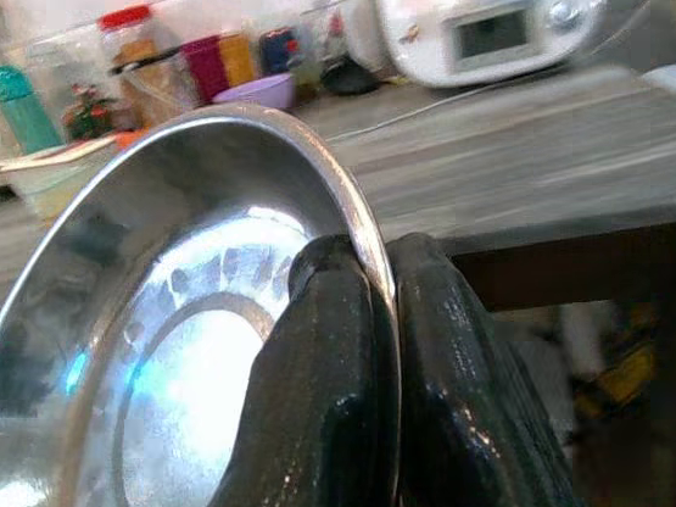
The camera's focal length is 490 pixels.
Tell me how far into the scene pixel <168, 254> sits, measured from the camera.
Along the camera's viewing axis, pixel <168, 254> is 17.7 cm out.
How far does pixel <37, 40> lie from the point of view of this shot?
Measured from the camera, pixel <37, 40> is 100.9 cm away.
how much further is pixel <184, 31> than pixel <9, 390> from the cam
Along the optical axis, pixel <184, 31> is offset behind pixel <9, 390> by 78.4 cm.
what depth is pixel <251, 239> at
From where the picture was taken, pixel <251, 239> is about 15.6 cm away.
